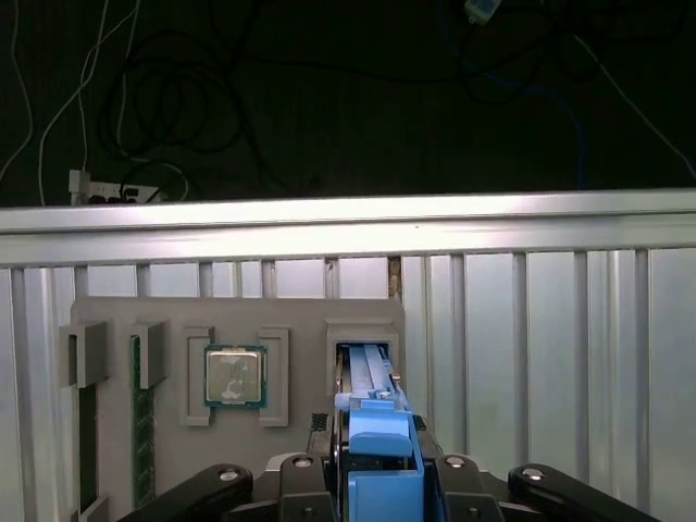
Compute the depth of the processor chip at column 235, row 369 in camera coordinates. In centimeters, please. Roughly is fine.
25
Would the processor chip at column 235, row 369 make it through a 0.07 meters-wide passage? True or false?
True.
